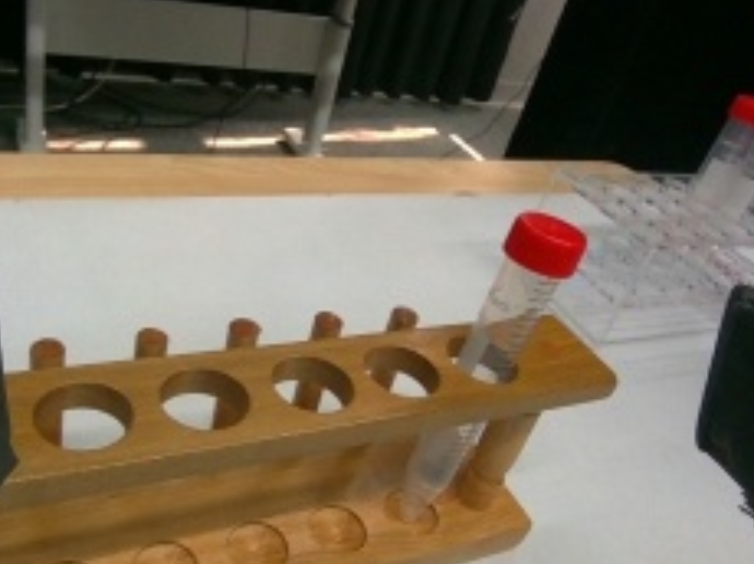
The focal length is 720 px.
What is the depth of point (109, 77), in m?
2.205
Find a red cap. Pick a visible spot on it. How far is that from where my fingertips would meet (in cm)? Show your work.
Where the fingertips would meet: at (346, 330), depth ≈ 11.4 cm
Red cap: at (542, 244), depth ≈ 19.3 cm
Ahead = object depth - fingertip depth = 19.3 - 11.4 = 7.9 cm
Right of the fingertips ≈ 6.0 cm
Down from the fingertips ≈ -1.8 cm
Distance = √(ahead² + right² + down²) = √(7.9² + 6.0² + (-1.8)²) = 10.1 cm
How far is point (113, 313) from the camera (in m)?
0.335
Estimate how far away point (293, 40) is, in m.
1.824
